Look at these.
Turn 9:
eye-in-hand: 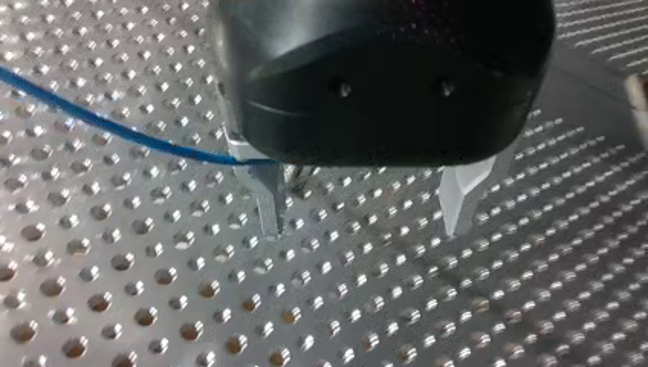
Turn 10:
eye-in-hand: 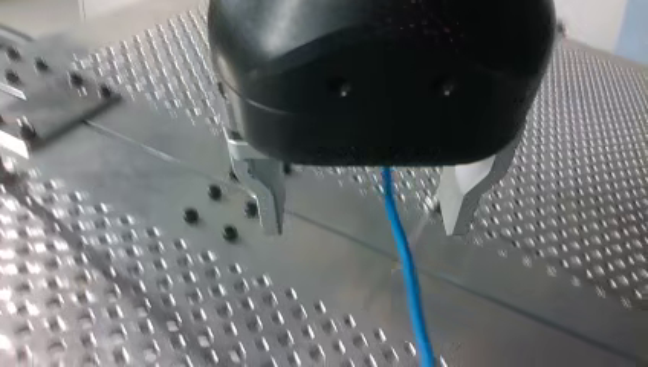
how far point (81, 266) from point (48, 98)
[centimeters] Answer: About 17.9 cm
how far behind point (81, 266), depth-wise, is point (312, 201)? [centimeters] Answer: About 9.0 cm
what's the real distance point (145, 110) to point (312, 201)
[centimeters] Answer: About 16.9 cm
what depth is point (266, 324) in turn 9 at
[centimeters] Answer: About 21.4 cm
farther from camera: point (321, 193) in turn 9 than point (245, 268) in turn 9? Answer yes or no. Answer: Yes
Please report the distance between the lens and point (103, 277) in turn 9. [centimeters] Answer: About 20.5 cm
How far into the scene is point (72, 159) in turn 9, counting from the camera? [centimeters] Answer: About 23.1 cm
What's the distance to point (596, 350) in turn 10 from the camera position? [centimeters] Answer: About 31.6 cm
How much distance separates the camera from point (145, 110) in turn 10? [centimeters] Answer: About 40.3 cm
